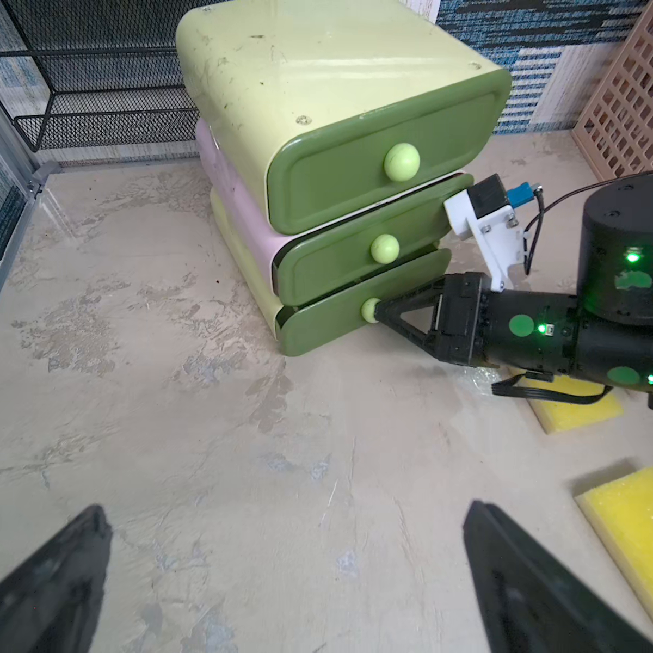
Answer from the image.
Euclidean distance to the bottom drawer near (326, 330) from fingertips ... 28.5 cm.
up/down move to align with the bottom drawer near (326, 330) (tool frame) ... Down 9.2 cm.
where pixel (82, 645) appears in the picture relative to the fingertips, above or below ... Below.
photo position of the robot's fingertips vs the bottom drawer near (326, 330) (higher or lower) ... Lower.
